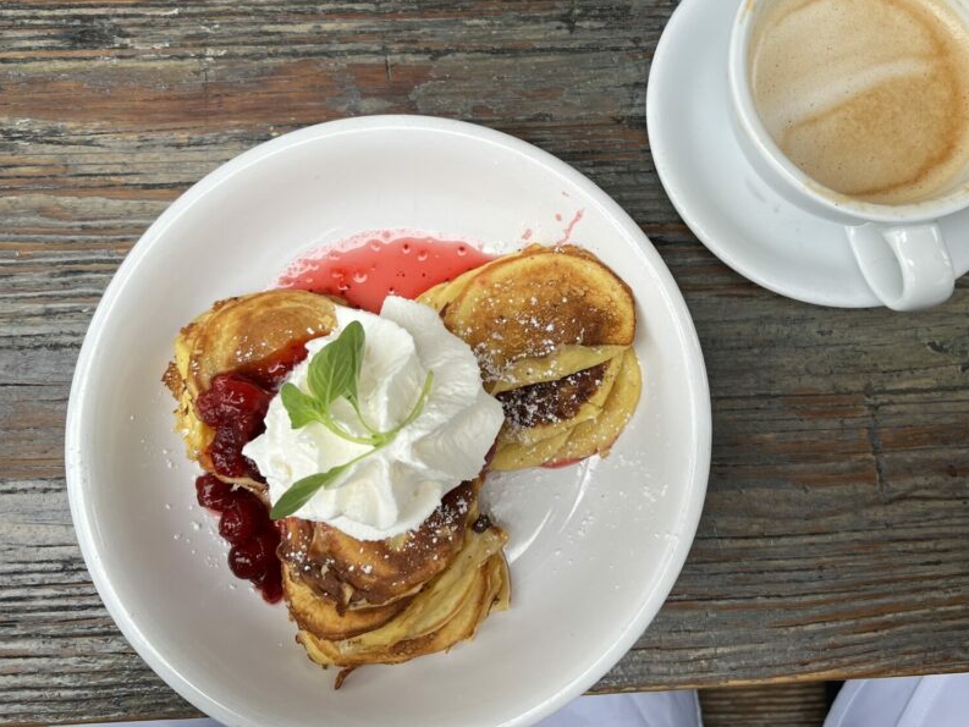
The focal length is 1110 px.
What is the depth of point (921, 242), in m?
0.352
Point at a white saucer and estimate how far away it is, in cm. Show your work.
Pixel: (736, 185)
Opposite edges: (656, 60), (961, 274)
Span in the image = √((961 − 656)² + (274 − 60)²) = 373 px
True span ≈ 13.4 cm
Depth = focal length × true span ÷ span in the image = 1110 × 13.4 ÷ 373 = 39.9 cm
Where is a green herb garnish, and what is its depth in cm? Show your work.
Pixel: (318, 405)
Opposite edges: (290, 515), (361, 324)
Span in the image = √((361 − 290)² + (515 − 324)²) = 204 px
True span ≈ 6.4 cm
Depth = focal length × true span ÷ span in the image = 1110 × 6.4 ÷ 204 = 34.8 cm
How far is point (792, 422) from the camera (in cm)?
42.5
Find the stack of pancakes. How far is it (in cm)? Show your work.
Pixel: (457, 550)
Opposite edges: (284, 590), (611, 271)
Span in the image = √((611 − 284)² + (590 − 271)²) = 457 px
True span ≈ 16.3 cm
Depth = focal length × true span ÷ span in the image = 1110 × 16.3 ÷ 457 = 39.6 cm
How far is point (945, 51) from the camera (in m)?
0.384
